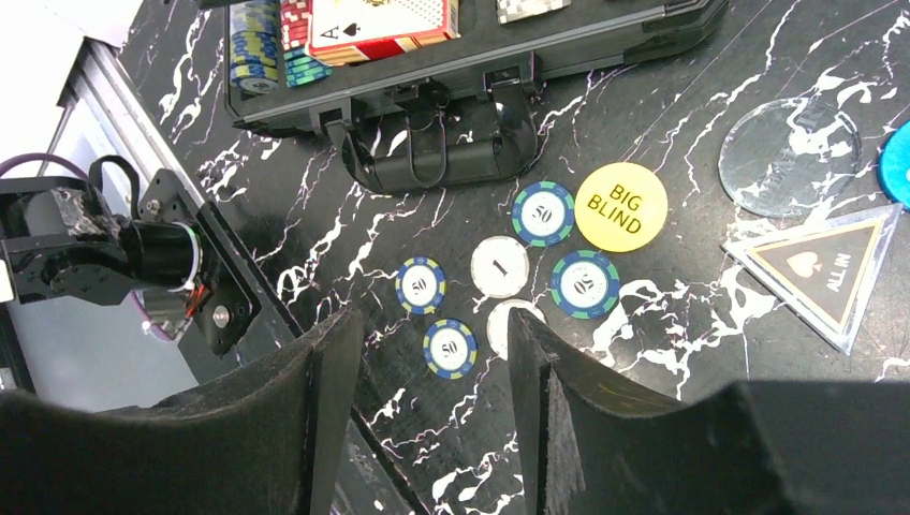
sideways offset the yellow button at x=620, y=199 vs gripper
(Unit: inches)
My estimate is 4.0 inches right.
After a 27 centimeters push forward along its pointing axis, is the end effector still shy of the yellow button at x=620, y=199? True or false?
False.
